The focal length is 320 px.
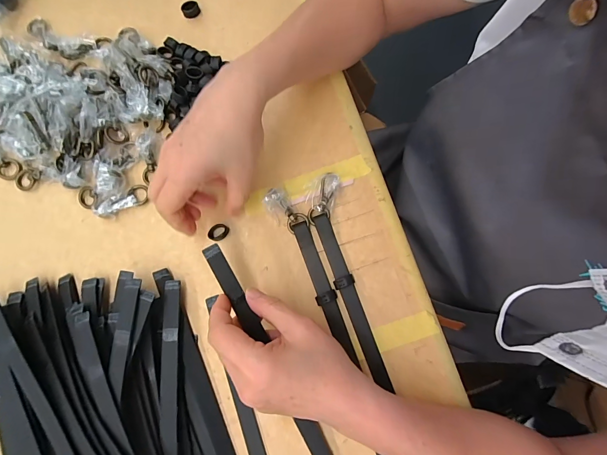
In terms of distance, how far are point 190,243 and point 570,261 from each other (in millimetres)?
328

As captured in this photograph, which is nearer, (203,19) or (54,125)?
(54,125)

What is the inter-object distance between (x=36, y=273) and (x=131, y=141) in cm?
16.9

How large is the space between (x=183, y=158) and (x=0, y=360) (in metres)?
0.256

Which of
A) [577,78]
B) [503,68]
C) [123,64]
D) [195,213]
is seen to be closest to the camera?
[577,78]

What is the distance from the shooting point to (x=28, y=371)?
0.291 metres

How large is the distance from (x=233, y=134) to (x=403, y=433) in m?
0.268

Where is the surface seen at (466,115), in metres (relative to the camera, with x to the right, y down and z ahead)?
(0.139, -0.095, 0.272)

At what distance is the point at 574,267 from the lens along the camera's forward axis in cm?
21.8

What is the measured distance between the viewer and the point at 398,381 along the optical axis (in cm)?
31.0

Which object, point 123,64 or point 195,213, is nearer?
point 195,213

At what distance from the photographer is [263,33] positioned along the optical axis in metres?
0.386

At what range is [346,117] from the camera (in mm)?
360

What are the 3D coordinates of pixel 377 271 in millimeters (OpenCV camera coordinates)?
(77, 45, 330)

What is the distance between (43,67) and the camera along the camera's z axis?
0.349 m

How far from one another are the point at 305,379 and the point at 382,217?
0.181 metres

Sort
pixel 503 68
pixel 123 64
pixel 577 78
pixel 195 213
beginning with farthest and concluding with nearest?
1. pixel 123 64
2. pixel 195 213
3. pixel 503 68
4. pixel 577 78

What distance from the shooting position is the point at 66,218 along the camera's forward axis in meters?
0.347

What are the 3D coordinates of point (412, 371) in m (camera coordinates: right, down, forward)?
(0.107, 0.141, 0.312)

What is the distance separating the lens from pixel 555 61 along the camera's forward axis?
0.664 feet

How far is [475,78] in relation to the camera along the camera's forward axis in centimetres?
25.7

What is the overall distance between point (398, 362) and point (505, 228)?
160mm
